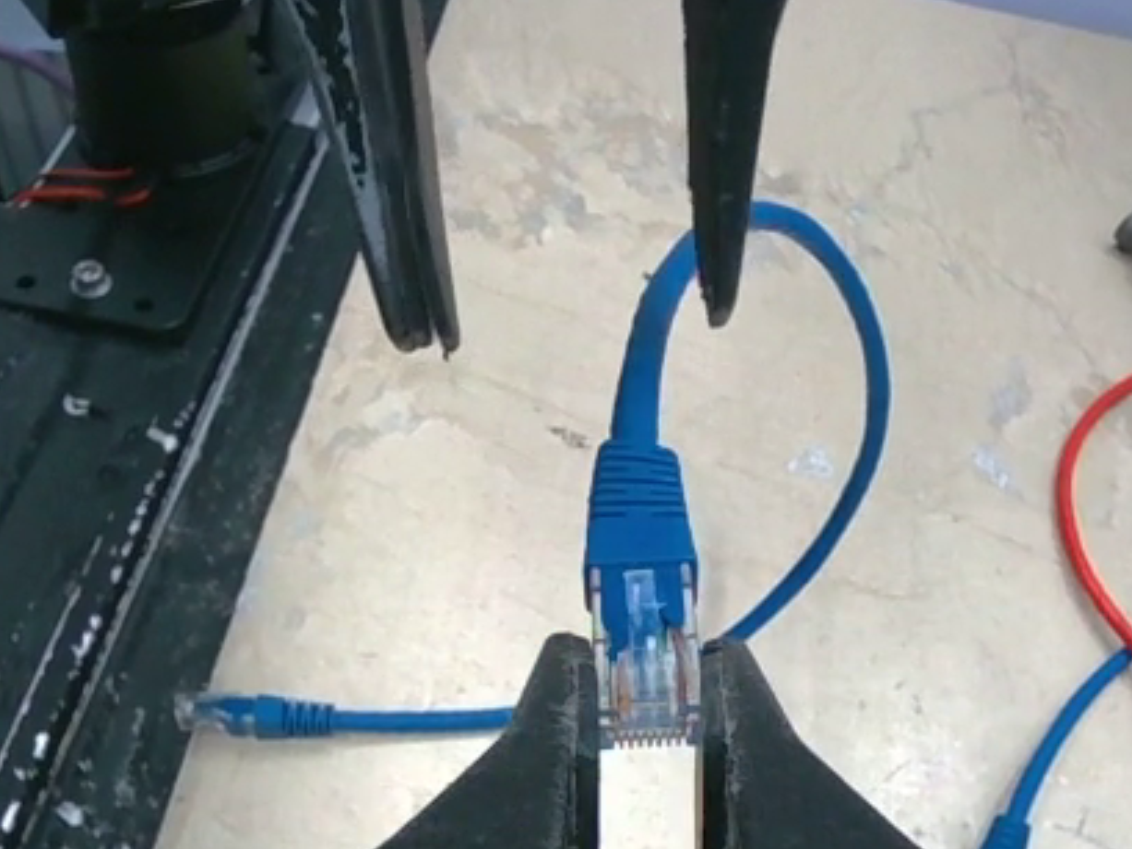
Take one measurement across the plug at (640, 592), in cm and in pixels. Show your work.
Actual size ≈ 1.2 cm
Edge pixels: (588, 594), (696, 590)
Size in the image = √((696 - 588)² + (594 - 590)²) = 108 px
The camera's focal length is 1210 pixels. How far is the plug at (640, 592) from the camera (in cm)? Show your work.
Depth = focal length × actual size / size in the image = 1210 × 1.2 / 108 = 13.4 cm
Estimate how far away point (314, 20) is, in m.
0.138
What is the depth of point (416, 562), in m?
0.387
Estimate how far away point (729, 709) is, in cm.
11.5
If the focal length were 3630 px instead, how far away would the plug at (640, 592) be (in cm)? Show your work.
Depth = focal length × actual size / size in the image = 3630 × 1.2 / 108 = 40.3 cm
